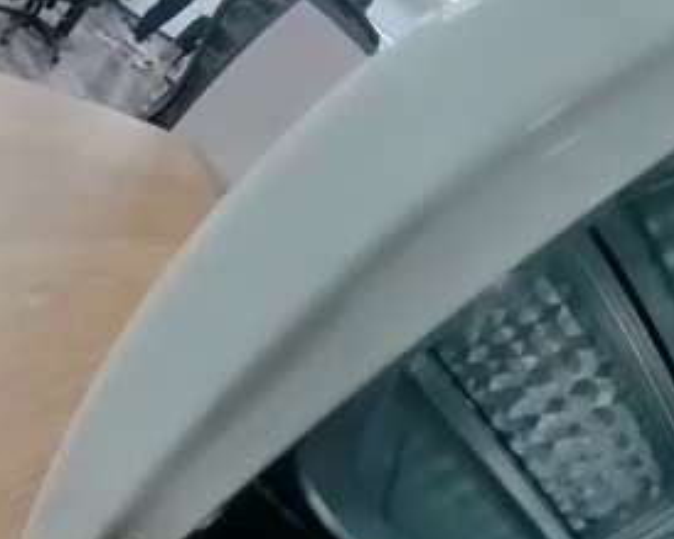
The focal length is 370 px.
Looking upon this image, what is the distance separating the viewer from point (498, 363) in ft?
0.87

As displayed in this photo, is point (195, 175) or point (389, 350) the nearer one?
point (389, 350)

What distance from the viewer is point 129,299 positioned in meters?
0.21

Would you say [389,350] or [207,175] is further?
[207,175]

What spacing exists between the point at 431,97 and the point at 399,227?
0.52 inches

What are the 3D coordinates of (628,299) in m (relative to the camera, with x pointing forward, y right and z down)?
(0.200, 0.187, 0.007)

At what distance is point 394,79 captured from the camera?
0.04m

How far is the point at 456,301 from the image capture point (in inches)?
2.00

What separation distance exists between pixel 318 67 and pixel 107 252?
1.133ft

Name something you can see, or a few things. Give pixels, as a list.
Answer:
- baking tray (426, 518)

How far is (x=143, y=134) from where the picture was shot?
41.1 centimetres

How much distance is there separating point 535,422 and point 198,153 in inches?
19.51

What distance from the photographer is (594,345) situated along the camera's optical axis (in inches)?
9.53

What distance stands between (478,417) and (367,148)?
0.27 metres

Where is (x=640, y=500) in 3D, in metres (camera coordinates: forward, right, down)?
(0.217, 0.275, 0.194)

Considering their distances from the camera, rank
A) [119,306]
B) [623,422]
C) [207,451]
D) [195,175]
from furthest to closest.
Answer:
[195,175], [623,422], [119,306], [207,451]

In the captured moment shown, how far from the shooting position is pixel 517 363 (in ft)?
0.85

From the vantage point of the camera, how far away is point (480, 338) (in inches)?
10.57
